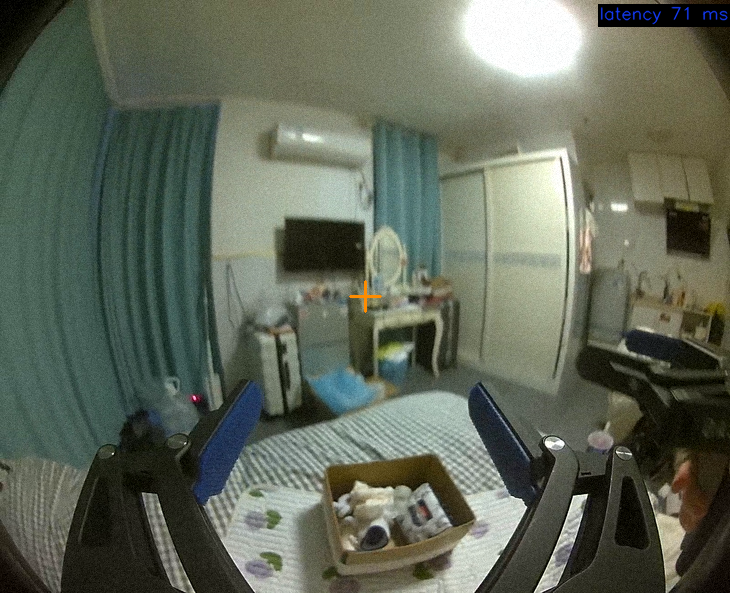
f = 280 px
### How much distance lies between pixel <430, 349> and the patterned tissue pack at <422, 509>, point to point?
about 2.29 m

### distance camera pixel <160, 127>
about 1.40 m

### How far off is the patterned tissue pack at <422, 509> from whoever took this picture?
about 0.38 m

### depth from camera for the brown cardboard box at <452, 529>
about 0.30 m

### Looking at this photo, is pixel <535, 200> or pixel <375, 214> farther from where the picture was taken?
pixel <375, 214>

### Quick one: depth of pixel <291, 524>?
about 0.38 m

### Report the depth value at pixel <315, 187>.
about 2.17 m

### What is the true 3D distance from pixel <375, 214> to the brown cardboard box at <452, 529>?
about 2.49 m

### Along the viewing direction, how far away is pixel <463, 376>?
about 2.48 m

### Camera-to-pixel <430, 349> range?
about 2.60 m

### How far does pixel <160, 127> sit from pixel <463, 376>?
about 3.39 m

